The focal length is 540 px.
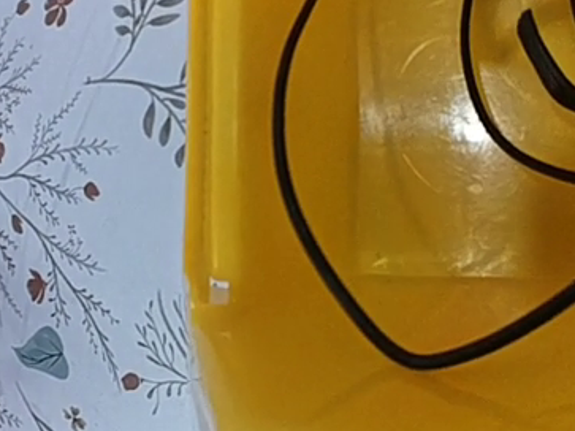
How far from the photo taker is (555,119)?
10.1 centimetres

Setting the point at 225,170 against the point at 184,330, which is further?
the point at 184,330

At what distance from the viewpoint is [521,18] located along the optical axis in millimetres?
100

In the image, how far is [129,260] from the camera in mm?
159

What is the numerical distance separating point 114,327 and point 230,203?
94 mm

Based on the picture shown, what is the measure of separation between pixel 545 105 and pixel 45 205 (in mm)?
158

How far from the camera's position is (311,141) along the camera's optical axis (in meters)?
0.105

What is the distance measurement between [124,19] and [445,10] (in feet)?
0.323

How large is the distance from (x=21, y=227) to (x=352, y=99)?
0.134 m

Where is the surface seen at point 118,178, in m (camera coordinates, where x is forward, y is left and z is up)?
(0.159, 0.052, 0.011)

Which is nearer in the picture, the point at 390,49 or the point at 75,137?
the point at 390,49

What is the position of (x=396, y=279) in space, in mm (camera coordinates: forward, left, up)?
(115, -24, -14)

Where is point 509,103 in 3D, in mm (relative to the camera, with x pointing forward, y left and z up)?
(105, -46, 24)

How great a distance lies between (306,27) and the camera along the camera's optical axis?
0.103 metres

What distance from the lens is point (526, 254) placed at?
105mm

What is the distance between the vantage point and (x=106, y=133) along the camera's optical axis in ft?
0.526

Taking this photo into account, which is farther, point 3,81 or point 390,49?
point 3,81

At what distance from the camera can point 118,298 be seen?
0.162 m

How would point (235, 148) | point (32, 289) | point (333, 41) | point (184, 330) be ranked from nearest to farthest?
point (235, 148), point (333, 41), point (184, 330), point (32, 289)

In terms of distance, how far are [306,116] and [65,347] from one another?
5.02 inches

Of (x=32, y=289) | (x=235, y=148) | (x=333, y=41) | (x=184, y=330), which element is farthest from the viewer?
(x=32, y=289)

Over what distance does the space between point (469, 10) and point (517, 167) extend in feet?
0.117

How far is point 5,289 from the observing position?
0.626ft
